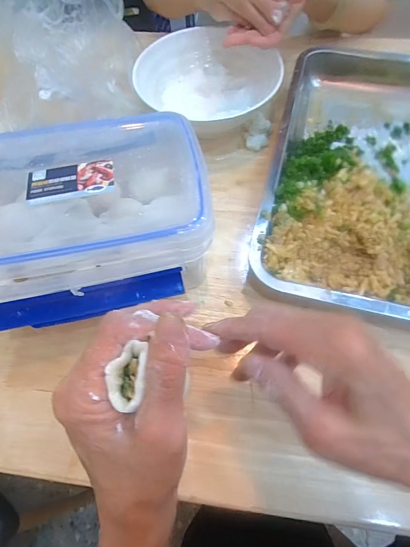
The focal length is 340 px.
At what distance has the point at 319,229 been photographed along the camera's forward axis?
0.345 meters

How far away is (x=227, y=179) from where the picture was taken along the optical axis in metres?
0.442

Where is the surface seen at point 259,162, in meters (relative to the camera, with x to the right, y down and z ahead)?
(0.071, -0.145, 0.441)

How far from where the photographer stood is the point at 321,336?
179 mm

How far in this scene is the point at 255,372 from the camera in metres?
0.205

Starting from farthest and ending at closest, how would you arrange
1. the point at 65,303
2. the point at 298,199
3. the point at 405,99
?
1. the point at 405,99
2. the point at 298,199
3. the point at 65,303

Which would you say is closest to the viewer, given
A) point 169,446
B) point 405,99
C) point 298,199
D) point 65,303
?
point 169,446

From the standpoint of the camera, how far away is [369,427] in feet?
0.551

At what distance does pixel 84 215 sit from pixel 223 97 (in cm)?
26.4

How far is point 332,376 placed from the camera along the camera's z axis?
176 mm

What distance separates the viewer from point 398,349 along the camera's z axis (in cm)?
32.5

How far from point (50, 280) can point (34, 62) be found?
0.767 ft

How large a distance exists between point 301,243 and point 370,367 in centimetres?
19.6

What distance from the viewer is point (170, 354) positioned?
0.564ft

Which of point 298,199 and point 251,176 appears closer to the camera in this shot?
point 298,199

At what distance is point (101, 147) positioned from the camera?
14.31 inches

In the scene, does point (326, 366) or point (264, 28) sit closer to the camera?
point (326, 366)

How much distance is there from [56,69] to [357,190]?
0.334 m

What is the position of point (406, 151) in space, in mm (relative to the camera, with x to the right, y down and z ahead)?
(261, -159, 439)

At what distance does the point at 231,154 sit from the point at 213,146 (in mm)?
33

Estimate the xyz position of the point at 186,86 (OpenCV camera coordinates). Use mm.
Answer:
(-26, -268, 483)

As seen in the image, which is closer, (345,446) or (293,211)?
(345,446)

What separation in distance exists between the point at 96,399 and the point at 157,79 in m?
0.435
